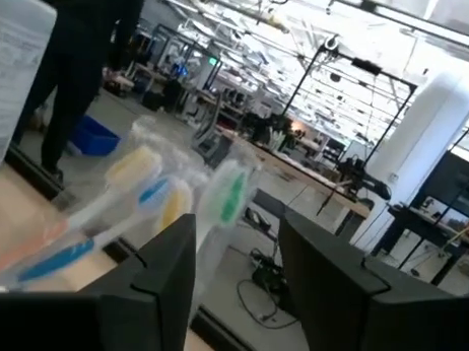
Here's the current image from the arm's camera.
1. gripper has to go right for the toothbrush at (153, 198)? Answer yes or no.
No
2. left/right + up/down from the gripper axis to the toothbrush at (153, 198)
39 mm to the left, then 21 mm down
